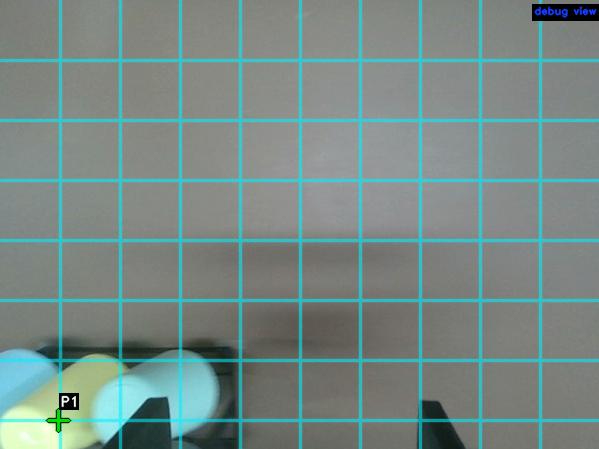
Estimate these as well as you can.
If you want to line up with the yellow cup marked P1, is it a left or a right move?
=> left
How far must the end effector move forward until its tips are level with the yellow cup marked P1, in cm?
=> 15.1 centimetres
